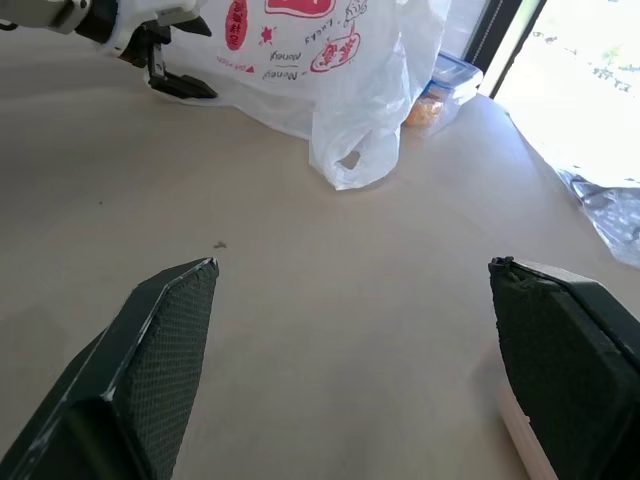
From where this photo was taken, how far away is the lidded container at column 447, row 84? Measure in cm.
45.6 cm, roughly.
From where this photo was taken, how far away is the spot at column 306, row 100? Measure in cm.
40.9 cm, roughly.
From where this photo was taken, how far away is the spot at column 340, row 170? Measure in cm.
36.0 cm, roughly.
From where this photo was taken, how far away is the spot at column 481, row 153? Measure in cm.
50.6 cm, roughly.
From where this photo was taken, how far away is the spot at column 318, row 410? Measure in cm.
19.2 cm, roughly.
